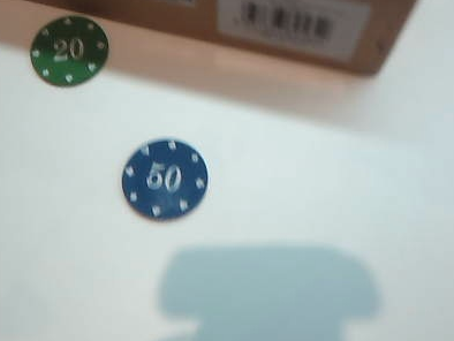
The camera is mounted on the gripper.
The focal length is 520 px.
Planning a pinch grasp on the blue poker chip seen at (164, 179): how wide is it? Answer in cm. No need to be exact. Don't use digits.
Four centimetres

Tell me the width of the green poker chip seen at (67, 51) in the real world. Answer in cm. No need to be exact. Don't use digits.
Four centimetres

